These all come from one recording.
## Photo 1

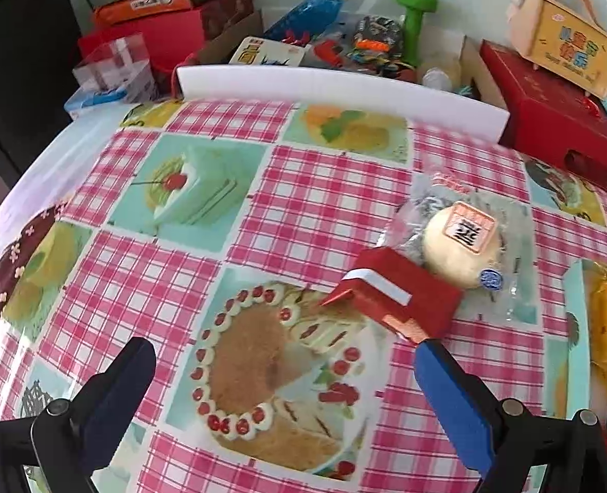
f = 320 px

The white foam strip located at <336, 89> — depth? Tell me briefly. I'd estimate 0.318 m.
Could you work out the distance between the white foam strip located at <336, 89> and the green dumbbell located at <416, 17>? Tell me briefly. ~0.293 m
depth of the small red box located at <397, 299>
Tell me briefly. Around 0.177 m.
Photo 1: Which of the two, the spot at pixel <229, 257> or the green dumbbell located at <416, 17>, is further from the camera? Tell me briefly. My answer is the green dumbbell located at <416, 17>.
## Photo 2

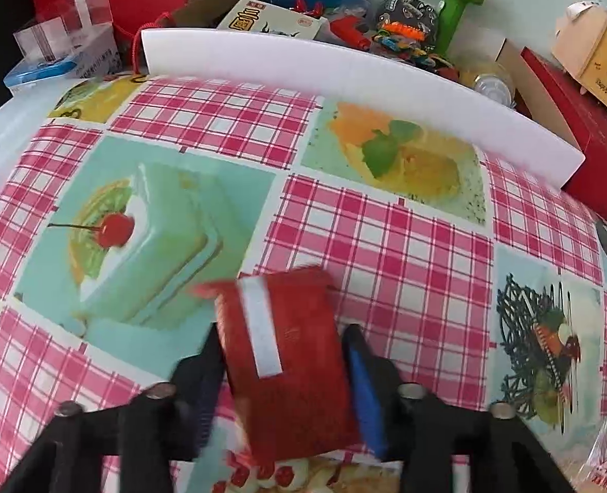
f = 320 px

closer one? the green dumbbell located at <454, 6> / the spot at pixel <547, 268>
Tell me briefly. Going with the spot at pixel <547, 268>.
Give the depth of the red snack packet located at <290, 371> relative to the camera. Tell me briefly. 0.098 m, roughly.
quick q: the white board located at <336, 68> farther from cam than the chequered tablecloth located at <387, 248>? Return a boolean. True
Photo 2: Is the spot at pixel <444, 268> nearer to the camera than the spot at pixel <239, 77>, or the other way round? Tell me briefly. The spot at pixel <444, 268> is closer.
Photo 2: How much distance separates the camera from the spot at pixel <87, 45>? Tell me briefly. About 0.254 m.
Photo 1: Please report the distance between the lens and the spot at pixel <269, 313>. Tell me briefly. 0.199 m or so.
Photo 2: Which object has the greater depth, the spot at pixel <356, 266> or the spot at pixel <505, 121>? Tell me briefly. The spot at pixel <505, 121> is further away.
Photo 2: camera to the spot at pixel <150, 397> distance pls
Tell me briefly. I'd say 0.072 m.
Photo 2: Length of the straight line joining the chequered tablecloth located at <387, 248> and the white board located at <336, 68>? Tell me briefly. Close to 0.142 m.
